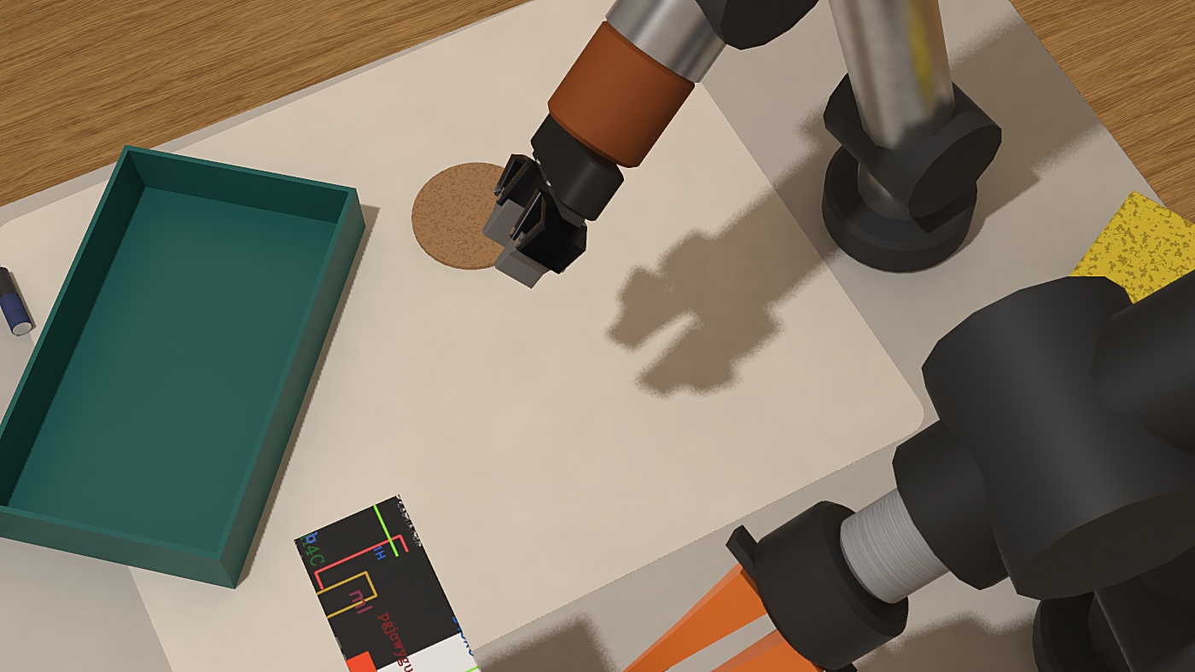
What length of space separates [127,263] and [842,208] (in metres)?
0.491

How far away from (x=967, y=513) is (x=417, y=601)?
252 mm

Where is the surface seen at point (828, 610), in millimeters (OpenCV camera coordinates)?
(105, 125, 861)

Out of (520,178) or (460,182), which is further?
(460,182)

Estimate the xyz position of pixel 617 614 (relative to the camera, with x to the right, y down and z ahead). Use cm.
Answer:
(1.2, 17.3, 117.0)

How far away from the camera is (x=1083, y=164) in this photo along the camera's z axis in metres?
1.325

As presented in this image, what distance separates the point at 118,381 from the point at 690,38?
506 millimetres

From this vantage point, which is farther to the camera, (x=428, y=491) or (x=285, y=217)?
(x=285, y=217)

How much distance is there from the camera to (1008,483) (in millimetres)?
800

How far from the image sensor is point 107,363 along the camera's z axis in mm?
1266

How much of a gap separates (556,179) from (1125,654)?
406 millimetres

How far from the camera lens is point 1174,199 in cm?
241.1

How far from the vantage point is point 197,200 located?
1329 millimetres

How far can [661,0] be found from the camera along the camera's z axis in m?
0.957

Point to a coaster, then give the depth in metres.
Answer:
(457,216), 1.315 metres

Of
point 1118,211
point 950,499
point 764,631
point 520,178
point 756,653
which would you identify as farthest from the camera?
point 1118,211

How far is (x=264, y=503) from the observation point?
1.211 metres

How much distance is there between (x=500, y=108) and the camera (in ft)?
4.477
